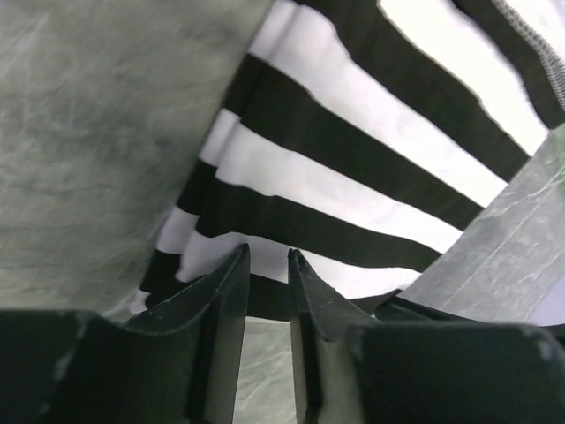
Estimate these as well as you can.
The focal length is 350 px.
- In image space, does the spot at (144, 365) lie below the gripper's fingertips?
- yes
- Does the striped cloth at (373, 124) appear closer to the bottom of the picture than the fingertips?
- no
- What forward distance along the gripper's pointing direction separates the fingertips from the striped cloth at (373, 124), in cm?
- 4.1 centimetres
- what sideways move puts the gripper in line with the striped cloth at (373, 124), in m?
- right 0.044 metres
